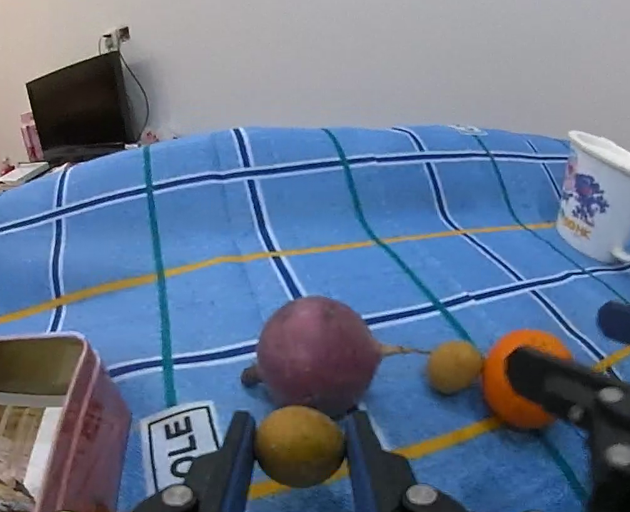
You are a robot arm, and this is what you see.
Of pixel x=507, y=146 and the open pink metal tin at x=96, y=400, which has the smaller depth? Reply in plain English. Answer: The open pink metal tin at x=96, y=400 is in front.
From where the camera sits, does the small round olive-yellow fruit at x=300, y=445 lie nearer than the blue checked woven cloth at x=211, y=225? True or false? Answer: true
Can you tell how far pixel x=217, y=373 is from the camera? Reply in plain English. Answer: 17.5 cm, roughly.
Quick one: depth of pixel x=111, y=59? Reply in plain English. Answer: It's about 130.4 cm away.
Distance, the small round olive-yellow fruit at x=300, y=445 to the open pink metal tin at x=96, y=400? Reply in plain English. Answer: Approximately 8.4 cm.
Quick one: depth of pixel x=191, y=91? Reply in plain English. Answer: 142.8 cm, roughly.
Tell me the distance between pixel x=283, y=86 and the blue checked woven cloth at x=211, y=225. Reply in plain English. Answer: Just about 118.6 cm.
